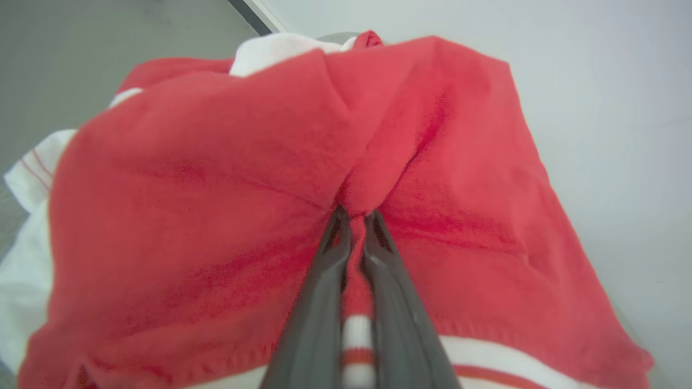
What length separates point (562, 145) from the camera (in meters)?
0.353

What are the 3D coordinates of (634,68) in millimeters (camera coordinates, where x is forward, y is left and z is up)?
(267, -313, 129)

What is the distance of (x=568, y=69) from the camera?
30.4 cm

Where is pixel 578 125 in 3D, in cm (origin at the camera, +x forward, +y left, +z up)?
(32.9, -29.9, 8.0)

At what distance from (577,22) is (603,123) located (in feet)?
0.412

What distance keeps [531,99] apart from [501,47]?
79 mm

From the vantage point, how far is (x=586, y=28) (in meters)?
0.274

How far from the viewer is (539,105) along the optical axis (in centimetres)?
34.4

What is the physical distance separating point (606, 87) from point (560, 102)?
47 millimetres

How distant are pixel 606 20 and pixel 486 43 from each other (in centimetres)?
12.0

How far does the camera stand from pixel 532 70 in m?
0.326

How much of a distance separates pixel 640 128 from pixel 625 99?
1.60 inches

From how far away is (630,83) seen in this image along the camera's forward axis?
27.7 centimetres

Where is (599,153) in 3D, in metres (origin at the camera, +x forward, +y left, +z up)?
(0.332, -0.331, 0.045)

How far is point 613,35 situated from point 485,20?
13.4 centimetres

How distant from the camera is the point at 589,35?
276 millimetres

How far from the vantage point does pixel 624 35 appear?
0.848 feet

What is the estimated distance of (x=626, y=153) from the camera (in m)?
0.314
